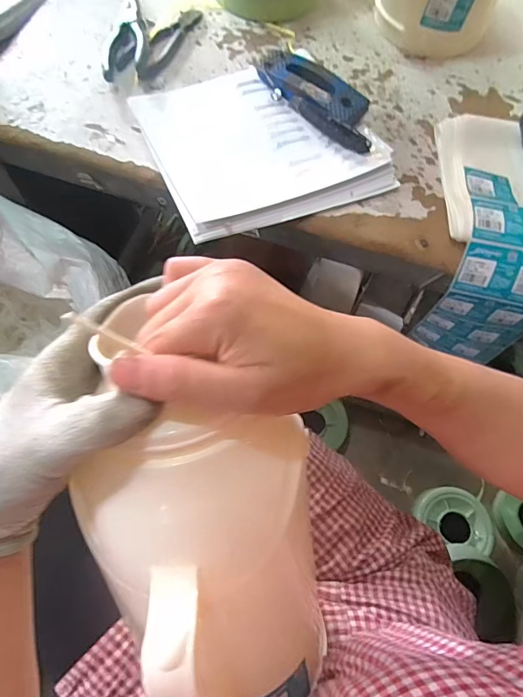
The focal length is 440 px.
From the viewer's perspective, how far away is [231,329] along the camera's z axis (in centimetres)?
19.9

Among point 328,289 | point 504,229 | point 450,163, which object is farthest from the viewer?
point 328,289

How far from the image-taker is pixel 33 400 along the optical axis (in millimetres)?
213

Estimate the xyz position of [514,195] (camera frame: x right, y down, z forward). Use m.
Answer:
(0.281, -0.171, 0.484)

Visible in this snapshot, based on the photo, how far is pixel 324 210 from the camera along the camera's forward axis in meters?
0.470

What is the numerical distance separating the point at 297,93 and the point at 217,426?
1.442 ft

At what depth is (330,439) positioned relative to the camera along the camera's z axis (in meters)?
0.886

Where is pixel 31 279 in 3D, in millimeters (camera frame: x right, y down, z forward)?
(-295, -89, 559)

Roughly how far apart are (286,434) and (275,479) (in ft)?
0.086

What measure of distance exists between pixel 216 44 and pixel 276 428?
552 millimetres

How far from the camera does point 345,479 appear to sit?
0.499 metres

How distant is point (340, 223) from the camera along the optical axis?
0.463m

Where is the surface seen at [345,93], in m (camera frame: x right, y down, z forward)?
(0.097, -0.294, 0.502)

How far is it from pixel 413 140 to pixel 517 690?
20.61 inches

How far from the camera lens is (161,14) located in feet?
1.910

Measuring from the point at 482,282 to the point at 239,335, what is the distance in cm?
36.2

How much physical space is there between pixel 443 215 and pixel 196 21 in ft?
1.372

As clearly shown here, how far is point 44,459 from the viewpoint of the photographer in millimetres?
192

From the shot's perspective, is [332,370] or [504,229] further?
[504,229]

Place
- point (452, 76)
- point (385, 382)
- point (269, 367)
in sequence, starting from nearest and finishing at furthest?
point (269, 367) < point (385, 382) < point (452, 76)

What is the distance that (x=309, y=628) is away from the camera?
351 millimetres

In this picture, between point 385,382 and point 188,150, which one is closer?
point 385,382

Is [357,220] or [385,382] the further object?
[357,220]
